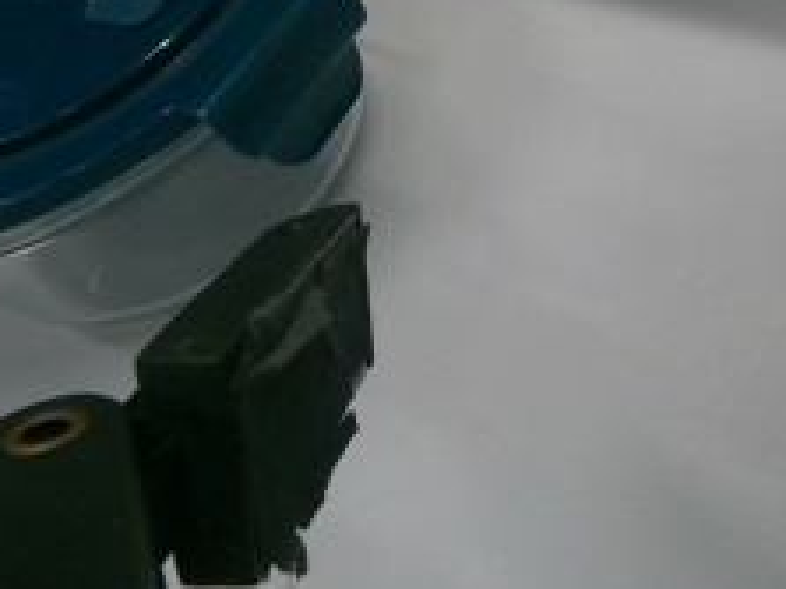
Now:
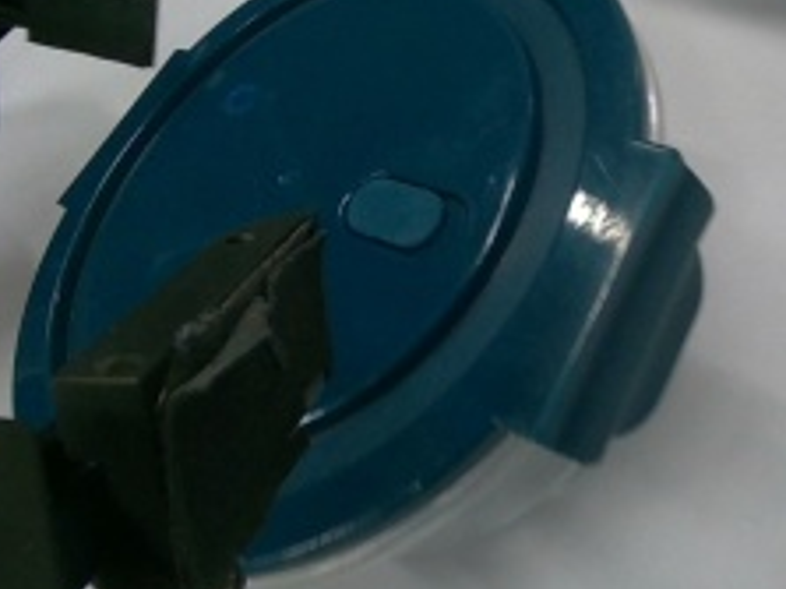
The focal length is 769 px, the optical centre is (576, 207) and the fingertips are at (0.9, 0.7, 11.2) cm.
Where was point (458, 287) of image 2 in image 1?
[161, 46]
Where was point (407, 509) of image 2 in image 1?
[70, 186]
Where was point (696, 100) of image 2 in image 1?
[406, 16]
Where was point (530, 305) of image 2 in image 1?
[217, 43]
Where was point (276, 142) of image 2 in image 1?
out of view
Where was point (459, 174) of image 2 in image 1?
out of view
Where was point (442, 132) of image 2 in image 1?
out of view
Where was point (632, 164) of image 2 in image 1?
out of view
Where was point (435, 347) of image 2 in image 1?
[140, 81]
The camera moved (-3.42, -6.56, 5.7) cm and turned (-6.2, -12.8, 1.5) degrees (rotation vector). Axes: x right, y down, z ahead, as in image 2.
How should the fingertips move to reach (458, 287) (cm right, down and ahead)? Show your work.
In image 1: (161, 46)
Lens distortion: small
Corrected for the turn = (161, 46) rotated by (6.2, 12.8, -1.5) degrees = (350, -17)
Shift in y = -17 - 287 = -304 px
Pixels from centre = -17 - 207 = -224 px
Depth = (focal length * move down - pixels from centre * move ahead) / shift = (769 * (-6.56) - (-224) * 5.7) / (-304) = (-5044.64 - (-1276.8)) / (-304) = -3767.84 / (-304) = 12.4 cm
Right of the camera = (x - centre x) * depth / focal length = (458 - 576) * 12.4 / 769 = -1.9 cm
Down from the camera = (y - centre y) * depth / focal length = (287 - 207) * 12.4 / 769 = 1.3 cm
From the fingertips = (right, down, depth) - fingertips = (-1.9, 1.3, 12.4) - (0.9, 0.7, 11.2) = (-2.8, 0.6, 1.2) cm
Between the fingers? maybe
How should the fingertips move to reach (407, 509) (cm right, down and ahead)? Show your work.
In image 1: (70, 186)
Lens distortion: small
Corrected for the turn = (70, 186) rotated by (6.2, 12.8, -1.5) degrees = (284, 119)
Shift in y = 119 - 509 = -390 px
Pixels from centre = 119 - 207 = -88 px
Depth = (focal length * move down - pixels from centre * move ahead) / shift = (769 * (-6.56) - (-88) * 5.7) / (-390) = (-5044.64 - (-501.6)) / (-390) = -4543.04 / (-390) = 11.6 cm
Right of the camera = (x - centre x) * depth / focal length = (407 - 576) * 11.6 / 769 = -2.5 cm
Down from the camera = (y - centre y) * depth / focal length = (509 - 207) * 11.6 / 769 = 4.6 cm
From the fingertips = (right, down, depth) - fingertips = (-2.5, 4.6, 11.6) - (0.9, 0.7, 11.2) = (-3.4, 3.9, 0.4) cm
Between the fingers? no
